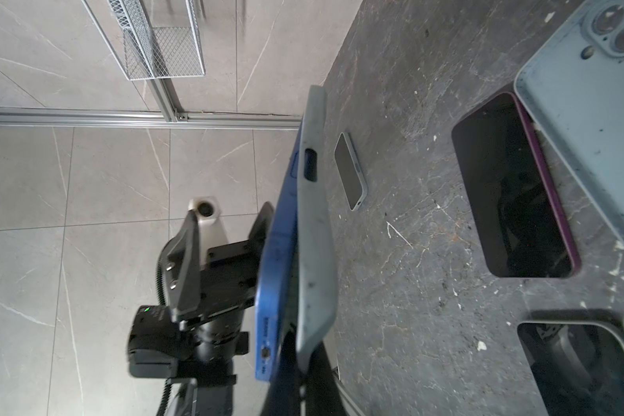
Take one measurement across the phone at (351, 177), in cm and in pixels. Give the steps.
Physical size ≈ 15.4 cm
Opposite edges: (339, 136), (360, 204)
Apparent size = sqrt((360 - 339)^2 + (204 - 136)^2) = 71 px
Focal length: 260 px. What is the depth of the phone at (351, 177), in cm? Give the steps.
Distance from the camera = focal length * physical size / apparent size = 260 * 15.4 / 71 = 56.4 cm
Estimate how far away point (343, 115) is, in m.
0.587
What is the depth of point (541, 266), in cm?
20.9
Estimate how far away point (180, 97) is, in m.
0.745
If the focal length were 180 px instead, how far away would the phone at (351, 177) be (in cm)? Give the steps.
Distance from the camera = focal length * physical size / apparent size = 180 * 15.4 / 71 = 39.0 cm
